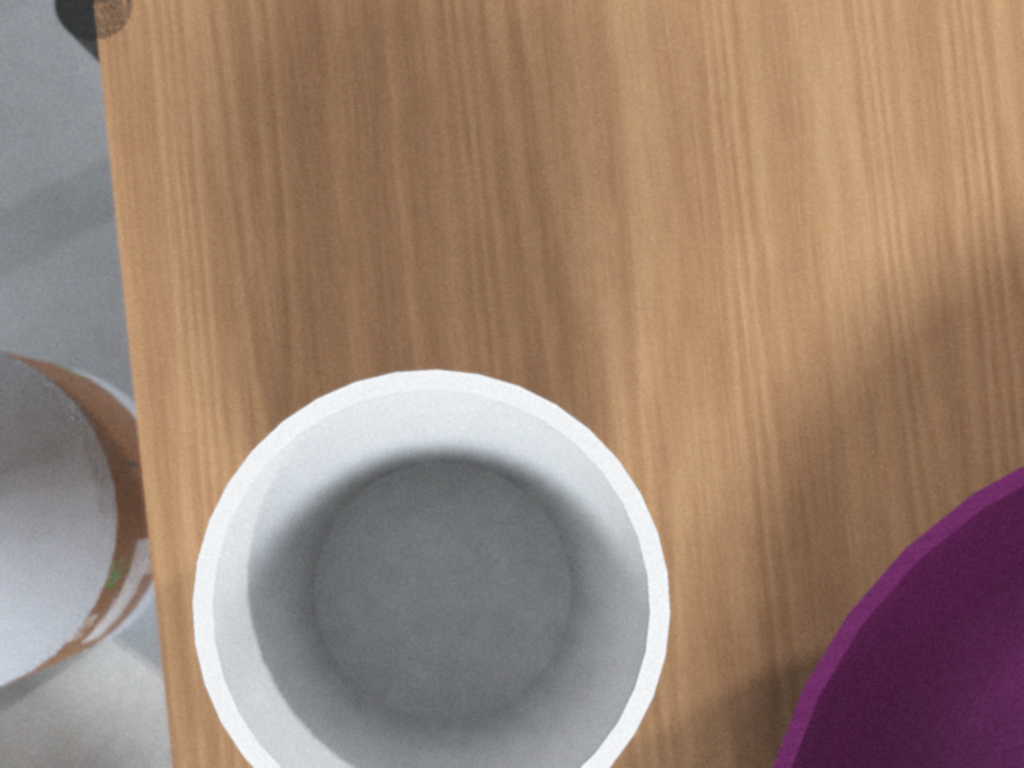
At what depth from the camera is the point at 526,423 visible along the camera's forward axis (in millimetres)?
575

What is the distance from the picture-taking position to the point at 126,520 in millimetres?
778

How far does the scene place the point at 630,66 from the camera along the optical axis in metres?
0.655

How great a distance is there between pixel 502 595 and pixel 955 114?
0.399 feet

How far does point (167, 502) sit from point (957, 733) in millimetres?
150

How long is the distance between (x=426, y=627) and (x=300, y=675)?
39 mm

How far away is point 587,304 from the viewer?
0.654 meters

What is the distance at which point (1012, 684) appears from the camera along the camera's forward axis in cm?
64.5

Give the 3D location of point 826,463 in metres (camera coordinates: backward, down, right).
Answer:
(-0.653, 0.015, 0.058)

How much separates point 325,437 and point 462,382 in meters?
0.029

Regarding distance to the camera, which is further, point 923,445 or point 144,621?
point 144,621

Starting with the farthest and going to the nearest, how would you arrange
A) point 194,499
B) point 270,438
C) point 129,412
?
1. point 129,412
2. point 194,499
3. point 270,438

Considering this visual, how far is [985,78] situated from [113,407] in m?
0.264

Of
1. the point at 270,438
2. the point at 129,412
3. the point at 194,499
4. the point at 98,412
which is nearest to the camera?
the point at 270,438

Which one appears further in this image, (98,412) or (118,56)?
(98,412)

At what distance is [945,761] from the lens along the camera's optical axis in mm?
644

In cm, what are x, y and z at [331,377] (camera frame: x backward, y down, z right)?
(-65.4, -0.1, -3.3)

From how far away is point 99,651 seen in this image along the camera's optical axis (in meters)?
0.910

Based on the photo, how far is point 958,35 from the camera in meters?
0.655

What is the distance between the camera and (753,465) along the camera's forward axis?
653 millimetres

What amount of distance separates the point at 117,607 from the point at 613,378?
8.01 inches

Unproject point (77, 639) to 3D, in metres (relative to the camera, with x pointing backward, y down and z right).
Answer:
(-0.780, 0.056, -0.095)

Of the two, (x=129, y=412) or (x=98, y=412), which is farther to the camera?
(x=129, y=412)
